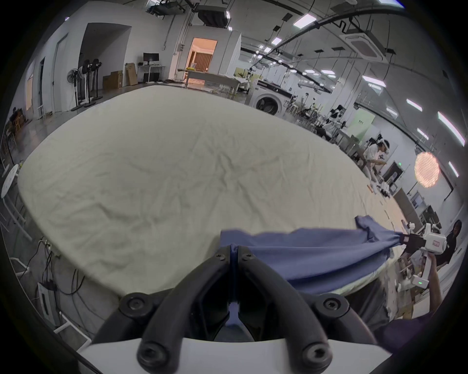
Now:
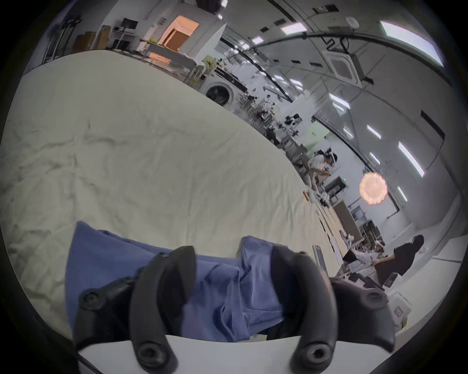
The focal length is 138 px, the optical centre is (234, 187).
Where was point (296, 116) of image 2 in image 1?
[340, 107]
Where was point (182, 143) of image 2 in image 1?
[288, 163]
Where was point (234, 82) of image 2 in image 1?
[278, 90]
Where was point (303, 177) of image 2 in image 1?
[362, 170]
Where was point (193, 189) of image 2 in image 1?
[311, 196]
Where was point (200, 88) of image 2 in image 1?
[249, 103]
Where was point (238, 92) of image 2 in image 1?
[284, 99]
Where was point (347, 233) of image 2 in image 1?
[408, 222]
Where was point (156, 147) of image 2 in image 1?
[279, 170]
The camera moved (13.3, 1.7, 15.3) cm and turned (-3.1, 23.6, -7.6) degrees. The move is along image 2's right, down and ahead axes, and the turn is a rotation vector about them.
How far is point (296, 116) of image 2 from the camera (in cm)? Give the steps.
Same point in image 1: (340, 107)
Lens distortion: too large to triangulate
Depth ≈ 447.0 cm
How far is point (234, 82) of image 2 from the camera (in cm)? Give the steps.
Same point in image 1: (278, 90)
Lens distortion: too large to triangulate
Depth ≈ 161.2 cm
